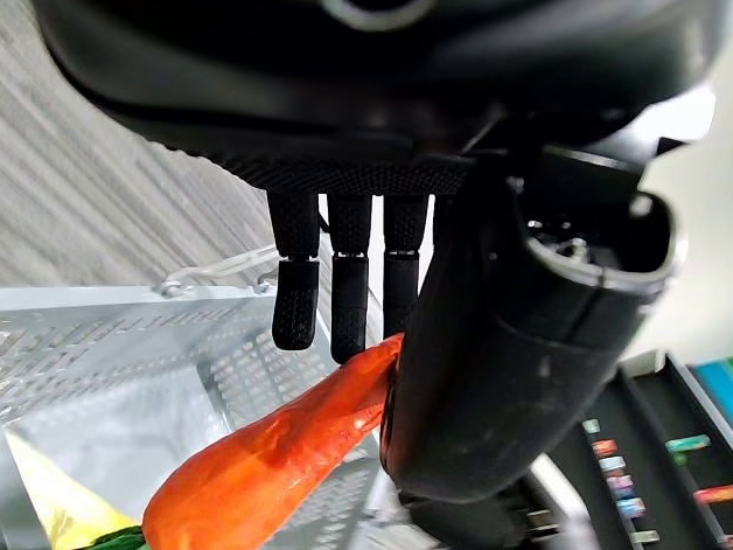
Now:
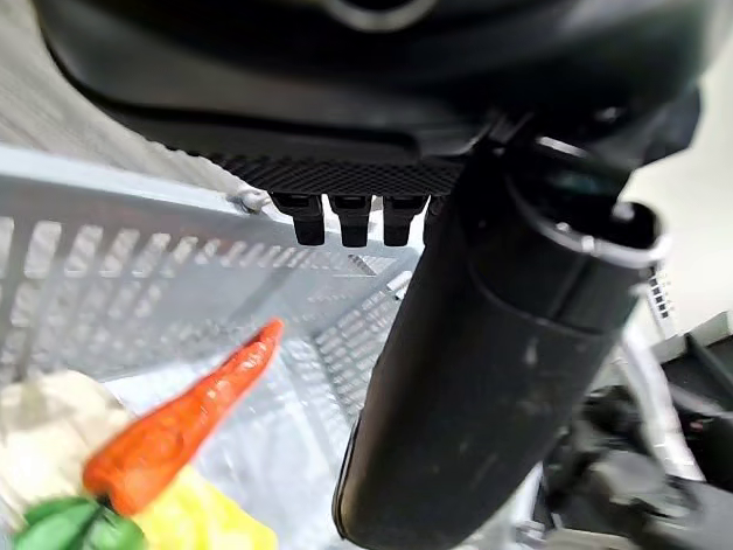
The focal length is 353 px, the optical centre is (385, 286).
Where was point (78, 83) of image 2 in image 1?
on the gripper
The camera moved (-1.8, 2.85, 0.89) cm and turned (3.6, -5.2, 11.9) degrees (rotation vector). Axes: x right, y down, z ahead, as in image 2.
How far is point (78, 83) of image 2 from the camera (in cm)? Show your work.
In image 1: it moves with the camera, so can't triangulate
Estimated depth ≈ 5.1 cm
